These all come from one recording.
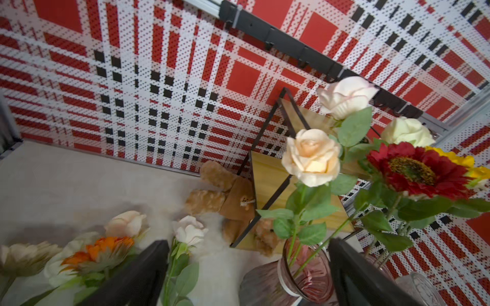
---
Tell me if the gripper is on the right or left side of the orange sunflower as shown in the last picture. right
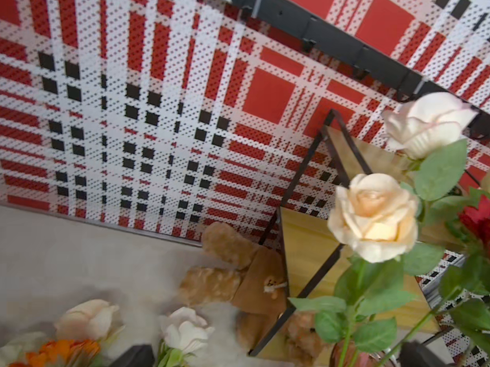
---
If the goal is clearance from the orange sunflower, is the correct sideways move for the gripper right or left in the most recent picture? right
